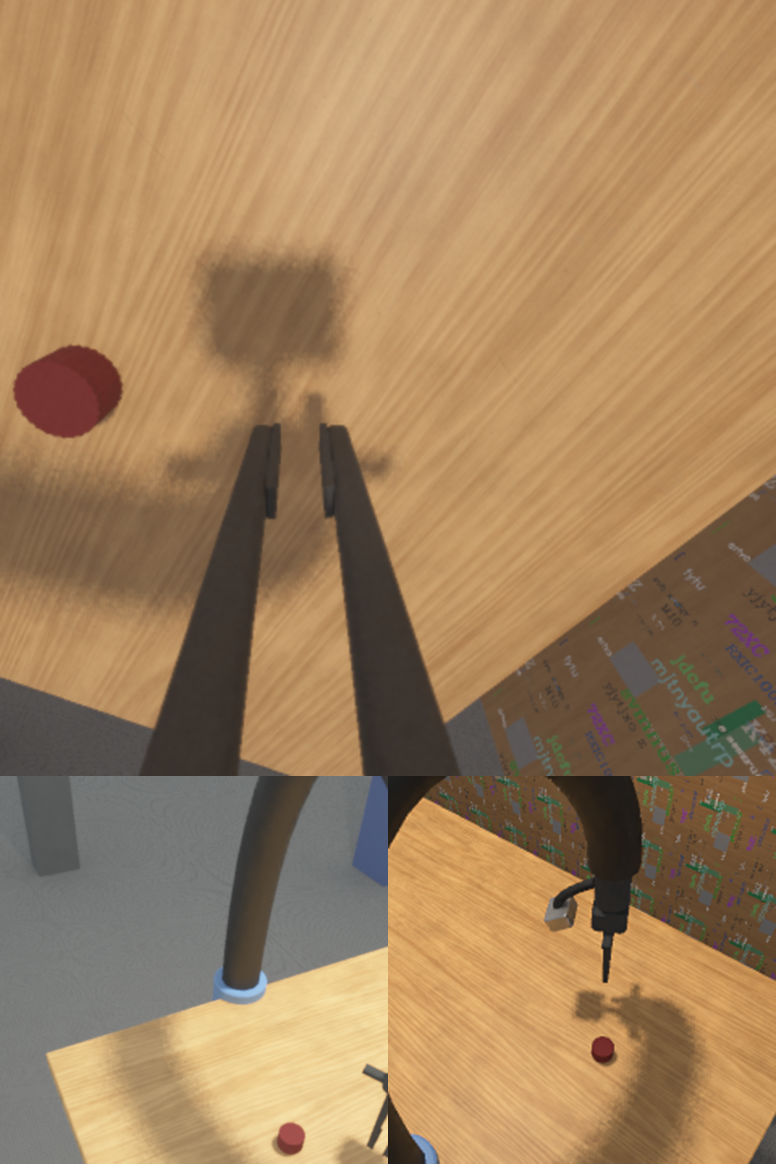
How far is the spot at pixel x=460, y=345 from me, looking through this camera in meters? Answer in JSON. -> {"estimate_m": 0.184}
I'm trying to figure out how much farther back the spot at pixel x=310, y=514 is than the spot at pixel x=725, y=71. Any idea in meters? Answer in JSON. -> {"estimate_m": 0.045}
Determine whether the cap at pixel x=67, y=390 is located at a distance greater than 0.07m from the camera. Answer in JSON. -> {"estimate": true}
So how far away from us is the spot at pixel x=756, y=610 in this picture in meters? Answer in JSON. -> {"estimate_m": 0.392}
Between the spot at pixel x=418, y=422 and the spot at pixel x=237, y=208, which is nearer the lens? Answer in JSON. -> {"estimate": "spot at pixel x=237, y=208"}
What's the distance to the spot at pixel x=414, y=37 from the camera position in meters? Answer in JSON. -> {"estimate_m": 0.141}
how far apart the spot at pixel x=237, y=208 and the cap at pixel x=67, y=390
Report lengths in meters. Answer in JSON. -> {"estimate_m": 0.097}
The spot at pixel x=310, y=514 and the spot at pixel x=756, y=610: distance in meters? Answer in JSON. -> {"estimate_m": 0.396}
